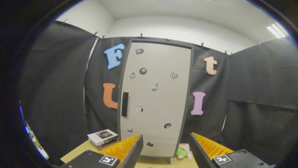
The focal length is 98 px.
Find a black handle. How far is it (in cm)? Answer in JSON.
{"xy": [124, 104], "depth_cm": 53.5}
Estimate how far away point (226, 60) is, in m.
1.050
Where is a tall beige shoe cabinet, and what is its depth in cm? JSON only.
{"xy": [155, 98], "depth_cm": 54.8}
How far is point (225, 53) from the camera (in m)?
1.048
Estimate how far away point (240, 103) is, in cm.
85.4
